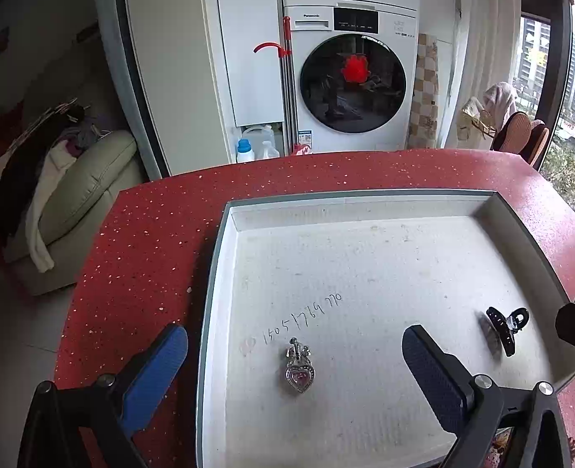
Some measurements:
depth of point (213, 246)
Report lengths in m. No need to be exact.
0.24
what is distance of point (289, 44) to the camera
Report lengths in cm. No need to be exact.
73
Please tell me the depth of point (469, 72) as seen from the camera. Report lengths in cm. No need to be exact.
78
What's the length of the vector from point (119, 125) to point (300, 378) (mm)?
1174
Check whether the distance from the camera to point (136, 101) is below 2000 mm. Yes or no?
yes
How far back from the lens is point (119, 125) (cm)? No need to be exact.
86
